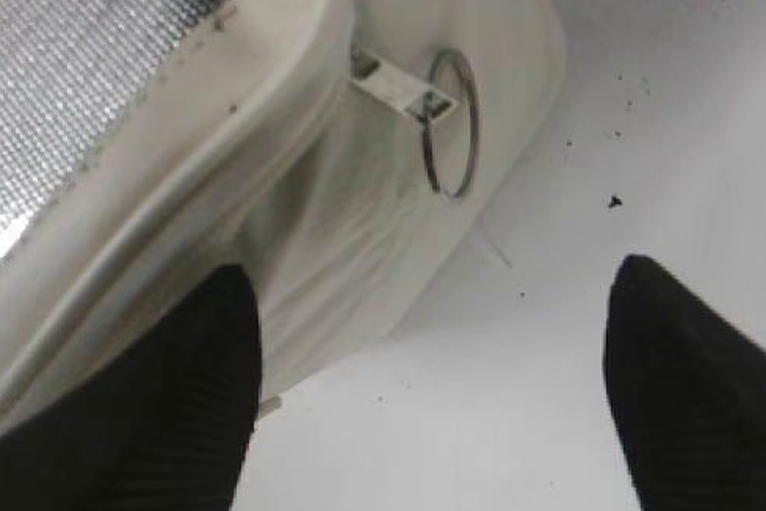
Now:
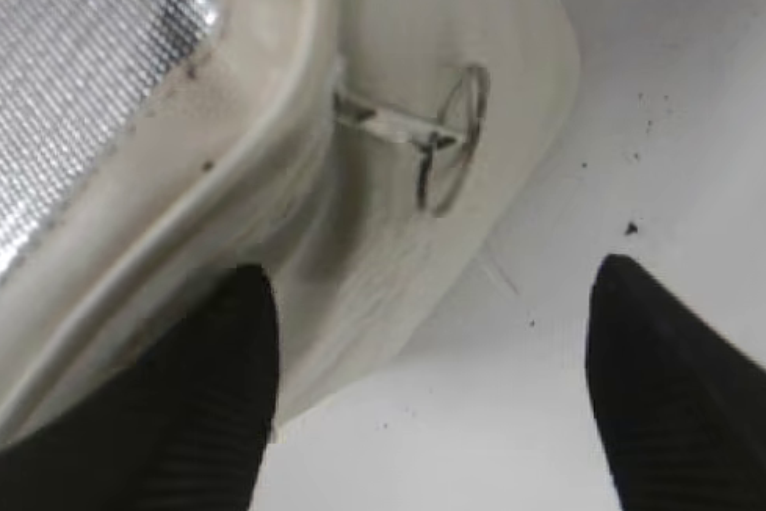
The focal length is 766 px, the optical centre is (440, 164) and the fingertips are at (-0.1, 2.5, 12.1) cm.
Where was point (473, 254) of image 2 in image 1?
[467, 229]
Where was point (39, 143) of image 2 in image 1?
[73, 96]
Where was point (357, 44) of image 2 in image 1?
[367, 5]
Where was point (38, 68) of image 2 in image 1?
[70, 27]
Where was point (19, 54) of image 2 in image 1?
[51, 15]
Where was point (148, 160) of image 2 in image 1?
[177, 105]
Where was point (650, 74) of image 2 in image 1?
[630, 59]
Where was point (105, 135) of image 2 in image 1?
[136, 84]
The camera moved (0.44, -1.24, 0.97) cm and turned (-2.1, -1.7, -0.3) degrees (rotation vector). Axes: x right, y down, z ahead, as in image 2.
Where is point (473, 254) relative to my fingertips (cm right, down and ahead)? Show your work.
Match in image 1: (467, 229)
Lens distortion: small
Corrected for the turn = (467, 229) rotated by (2.1, 1.7, 0.3) degrees = (489, 201)
Parallax in y = 201 - 254 = -53 px
Pixels from centre = 201 - 164 = 37 px
Depth = (focal length * move down - pixels from centre * move ahead) / parallax = (766 * (-1.24) - 37 * 0.97) / (-53) = (-949.84 - 35.89) / (-53) = -985.73 / (-53) = 18.6 cm
Right of the camera = (x - centre x) * depth / focal length = (473 - 440) * 18.6 / 766 = 0.8 cm
Down from the camera = (y - centre y) * depth / focal length = (254 - 164) * 18.6 / 766 = 2.2 cm
From the fingertips = (right, down, depth) - fingertips = (0.8, 2.2, 18.6) - (-0.1, 2.5, 12.1) = (0.9, -0.3, 6.5) cm
Is that point where the fingertips would close? no
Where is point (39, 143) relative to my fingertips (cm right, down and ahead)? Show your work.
Match in image 1: (73, 96)
Lens distortion: small
Corrected for the turn = (73, 96) rotated by (2.1, 1.7, 0.3) degrees = (100, 67)
Parallax in y = 67 - 143 = -76 px
Pixels from centre = 67 - 164 = -97 px
Depth = (focal length * move down - pixels from centre * move ahead) / parallax = (766 * (-1.24) - (-97) * 0.97) / (-76) = (-949.84 - (-94.09)) / (-76) = -855.75 / (-76) = 11.3 cm
Right of the camera = (x - centre x) * depth / focal length = (39 - 440) * 11.3 / 766 = -5.9 cm
Down from the camera = (y - centre y) * depth / focal length = (143 - 164) * 11.3 / 766 = -0.3 cm
From the fingertips = (right, down, depth) - fingertips = (-5.9, -0.3, 11.3) - (-0.1, 2.5, 12.1) = (-5.8, -2.8, -0.8) cm
Is that point where the fingertips would close? no
